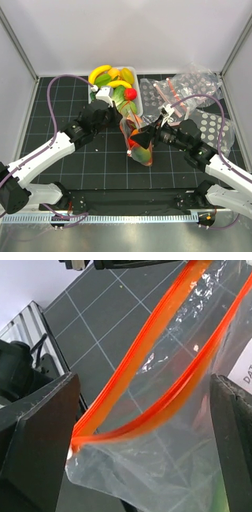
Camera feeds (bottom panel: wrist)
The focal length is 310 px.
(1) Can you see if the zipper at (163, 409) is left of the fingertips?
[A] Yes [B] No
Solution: [B]
